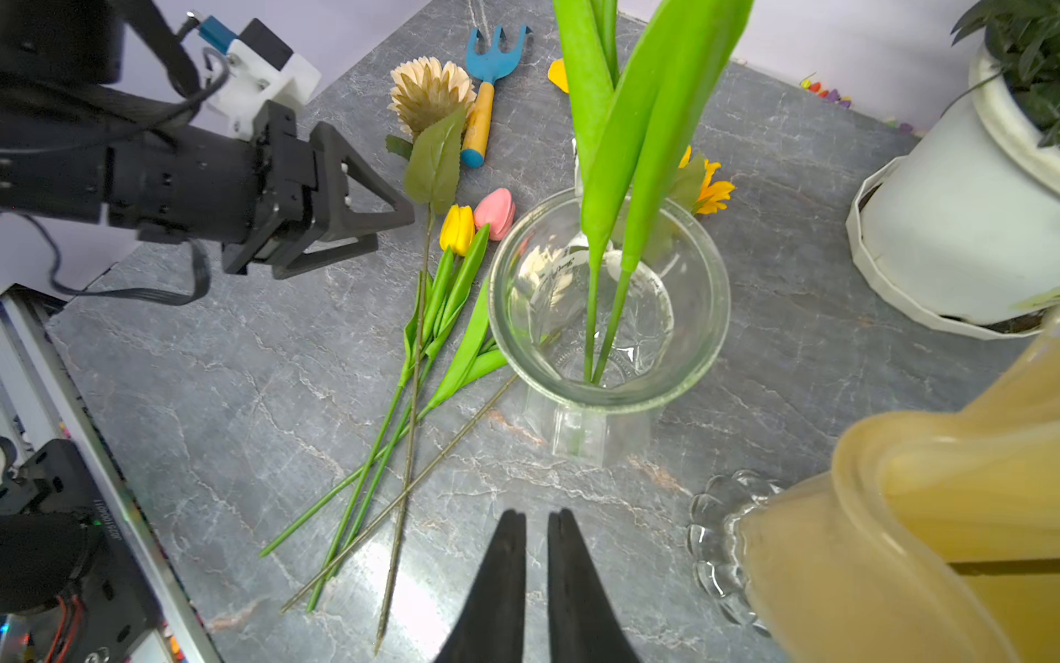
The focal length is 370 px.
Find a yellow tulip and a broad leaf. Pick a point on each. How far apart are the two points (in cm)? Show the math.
Yellow tulip: at (458, 229), depth: about 34.9 cm
Broad leaf: at (432, 175), depth: about 34.6 cm
Offset in the image plane: about 5.1 cm
Depth offset = 34.9 - 34.6 = 0.3 cm
Straight-line distance = sqrt(offset in the image plane^2 + depth offset^2) = sqrt(5.1^2 + 0.3^2) = 5.1 cm
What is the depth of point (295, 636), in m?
0.270
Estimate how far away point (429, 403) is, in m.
0.315
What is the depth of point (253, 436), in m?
0.329
